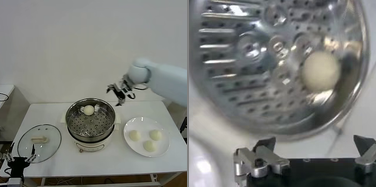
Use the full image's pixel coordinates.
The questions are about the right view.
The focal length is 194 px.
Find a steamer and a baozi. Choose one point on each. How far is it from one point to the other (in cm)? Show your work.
Steamer: pixel (236, 55), depth: about 30.3 cm
Baozi: pixel (321, 68), depth: about 33.8 cm
Gap in the image plane: about 13.8 cm
Depth gap = 33.8 - 30.3 = 3.5 cm
Total distance = sqrt(gap in the image plane^2 + depth gap^2) = sqrt(13.8^2 + 3.5^2) = 14.2 cm
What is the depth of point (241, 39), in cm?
30.6
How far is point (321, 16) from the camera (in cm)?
37.3
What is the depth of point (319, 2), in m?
0.368
